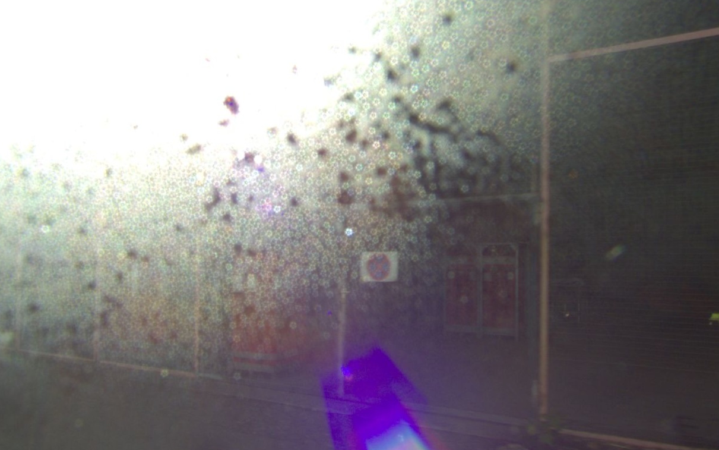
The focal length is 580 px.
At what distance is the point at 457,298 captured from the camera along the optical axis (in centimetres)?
1237

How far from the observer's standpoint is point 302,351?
7729mm

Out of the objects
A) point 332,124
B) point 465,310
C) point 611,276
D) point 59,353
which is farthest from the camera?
point 611,276

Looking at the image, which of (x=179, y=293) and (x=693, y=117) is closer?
(x=179, y=293)

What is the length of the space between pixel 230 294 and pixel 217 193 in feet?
7.38

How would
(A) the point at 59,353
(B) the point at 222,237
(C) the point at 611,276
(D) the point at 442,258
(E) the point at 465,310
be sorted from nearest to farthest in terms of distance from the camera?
(B) the point at 222,237 → (A) the point at 59,353 → (E) the point at 465,310 → (D) the point at 442,258 → (C) the point at 611,276

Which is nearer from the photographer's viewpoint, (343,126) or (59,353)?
(59,353)

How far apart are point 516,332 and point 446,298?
1531 millimetres

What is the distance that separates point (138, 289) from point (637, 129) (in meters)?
12.0

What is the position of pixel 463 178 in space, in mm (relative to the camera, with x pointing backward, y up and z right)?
(-19764, 1449, 3381)

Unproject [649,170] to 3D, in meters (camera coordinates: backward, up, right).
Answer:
(-17.76, 1.49, 8.21)

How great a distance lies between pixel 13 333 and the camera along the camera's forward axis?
9136mm

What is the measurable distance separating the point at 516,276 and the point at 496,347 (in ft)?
5.64

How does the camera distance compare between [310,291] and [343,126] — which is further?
[343,126]

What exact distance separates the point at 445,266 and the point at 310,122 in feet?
16.3

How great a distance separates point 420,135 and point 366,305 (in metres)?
6.32

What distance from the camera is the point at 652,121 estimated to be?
1390cm

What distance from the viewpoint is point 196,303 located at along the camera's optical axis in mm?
7394

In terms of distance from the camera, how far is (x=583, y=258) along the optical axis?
60.6 feet

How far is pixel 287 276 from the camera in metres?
7.43

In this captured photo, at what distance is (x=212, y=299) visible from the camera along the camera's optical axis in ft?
25.1

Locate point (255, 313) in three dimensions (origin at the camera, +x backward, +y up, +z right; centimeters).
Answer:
(-720, -107, -132)

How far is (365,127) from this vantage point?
1494 cm
